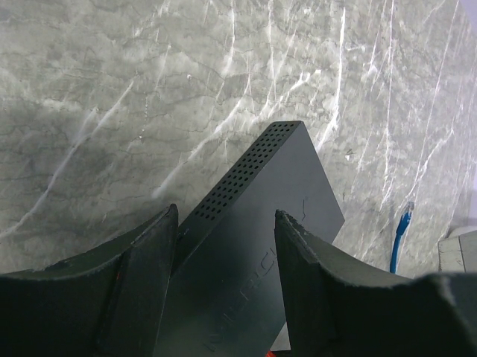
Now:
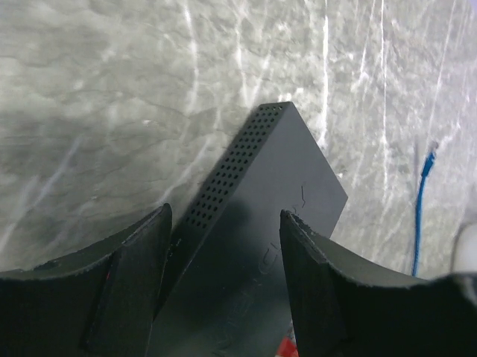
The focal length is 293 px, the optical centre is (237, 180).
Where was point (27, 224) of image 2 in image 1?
[83, 151]
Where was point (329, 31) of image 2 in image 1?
[345, 22]
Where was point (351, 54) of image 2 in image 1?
[363, 47]
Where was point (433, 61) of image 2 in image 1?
[433, 65]
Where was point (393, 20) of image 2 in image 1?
[401, 21]
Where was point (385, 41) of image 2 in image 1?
[393, 39]
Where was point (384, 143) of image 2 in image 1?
[387, 135]
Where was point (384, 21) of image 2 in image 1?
[393, 21]
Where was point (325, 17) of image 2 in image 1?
[343, 9]
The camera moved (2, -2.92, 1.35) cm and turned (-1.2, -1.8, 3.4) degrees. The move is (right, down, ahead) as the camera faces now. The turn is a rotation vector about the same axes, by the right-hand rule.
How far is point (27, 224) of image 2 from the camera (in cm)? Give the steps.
Match in image 1: (83, 151)
Lens distortion: small
Corrected for the turn = (83, 151) rotated by (1.2, 1.8, -3.4) degrees = (93, 154)
Disparity in y = 154 - 224 = -70 px
Pixels from centre = 154 - 180 = -26 px
Depth = (focal length * move down - pixels from centre * move ahead) / disparity = (293 * (-2.92) - (-26) * 1.35) / (-70) = (-855.56 - (-35.1)) / (-70) = -820.46 / (-70) = 11.7 cm
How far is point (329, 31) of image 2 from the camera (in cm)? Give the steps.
Match in image 1: (345, 22)
Lens distortion: small
Corrected for the turn = (345, 22) rotated by (1.2, 1.8, -3.4) degrees = (347, 5)
Disparity in y = 5 - 31 = -26 px
Pixels from centre = 5 - 180 = -175 px
Depth = (focal length * move down - pixels from centre * move ahead) / disparity = (293 * (-2.92) - (-175) * 1.35) / (-26) = (-855.56 - (-236.25)) / (-26) = -619.31 / (-26) = 23.8 cm
